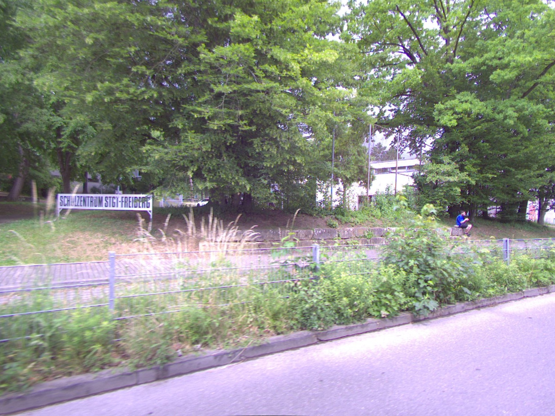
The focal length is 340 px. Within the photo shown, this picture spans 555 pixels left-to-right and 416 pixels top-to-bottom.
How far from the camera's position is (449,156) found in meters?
18.8

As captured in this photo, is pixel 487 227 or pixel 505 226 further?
pixel 505 226

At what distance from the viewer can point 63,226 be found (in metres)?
10.8

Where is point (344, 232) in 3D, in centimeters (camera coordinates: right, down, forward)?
(258, 89, 1321)

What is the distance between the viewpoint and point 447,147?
21.8m

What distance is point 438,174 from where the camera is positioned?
17.2 metres

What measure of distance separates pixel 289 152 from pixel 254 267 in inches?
144

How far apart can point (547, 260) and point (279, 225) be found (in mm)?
7547

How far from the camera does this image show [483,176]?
17.4m

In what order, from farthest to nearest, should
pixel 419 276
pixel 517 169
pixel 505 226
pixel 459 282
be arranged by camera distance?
pixel 505 226 → pixel 517 169 → pixel 459 282 → pixel 419 276

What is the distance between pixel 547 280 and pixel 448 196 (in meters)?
10.9

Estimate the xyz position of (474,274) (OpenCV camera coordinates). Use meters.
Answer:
(3.42, 1.10, 6.01)

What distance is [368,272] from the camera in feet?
18.0

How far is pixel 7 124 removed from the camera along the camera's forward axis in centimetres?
1265

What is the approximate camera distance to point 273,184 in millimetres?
13296

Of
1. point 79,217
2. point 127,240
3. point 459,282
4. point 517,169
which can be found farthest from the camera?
point 517,169

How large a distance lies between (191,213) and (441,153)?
44.8 ft

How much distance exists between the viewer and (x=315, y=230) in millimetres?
12433

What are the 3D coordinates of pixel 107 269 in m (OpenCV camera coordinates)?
(-3.65, 1.26, 7.25)

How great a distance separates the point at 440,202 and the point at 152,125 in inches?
578

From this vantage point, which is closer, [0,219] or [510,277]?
[510,277]

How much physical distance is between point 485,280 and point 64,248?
1006cm
